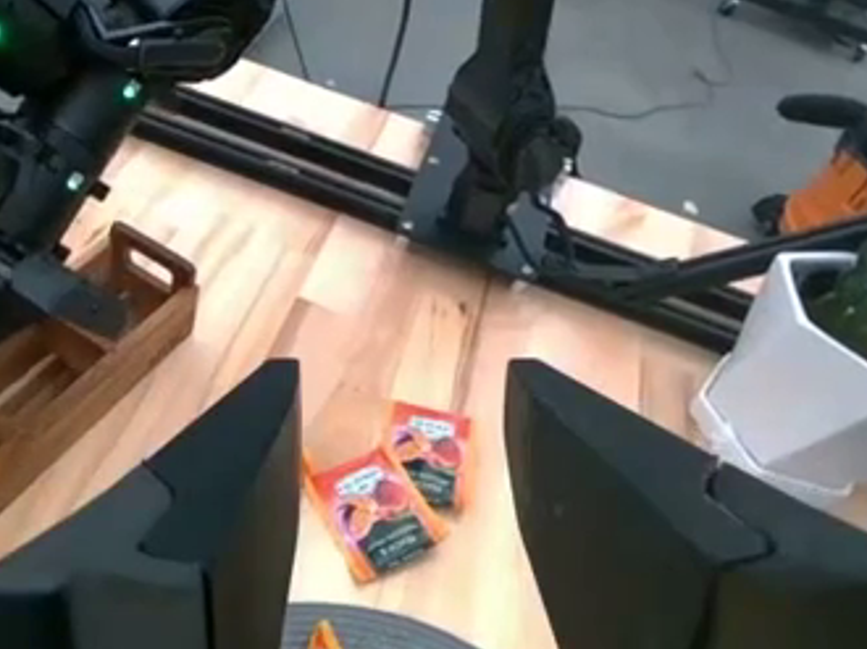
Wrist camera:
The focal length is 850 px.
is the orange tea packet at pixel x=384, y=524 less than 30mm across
nope
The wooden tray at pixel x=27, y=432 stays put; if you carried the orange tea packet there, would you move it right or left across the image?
left
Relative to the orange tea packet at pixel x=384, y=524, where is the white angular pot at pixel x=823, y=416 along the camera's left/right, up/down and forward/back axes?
right by 293mm, up by 61mm, forward by 30mm
